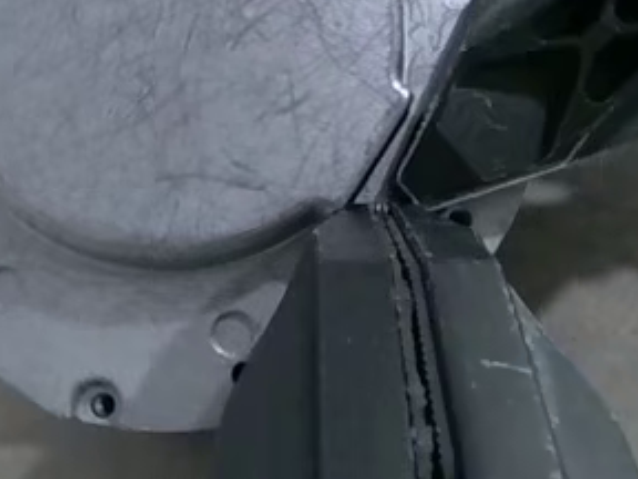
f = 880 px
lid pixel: (151, 45)
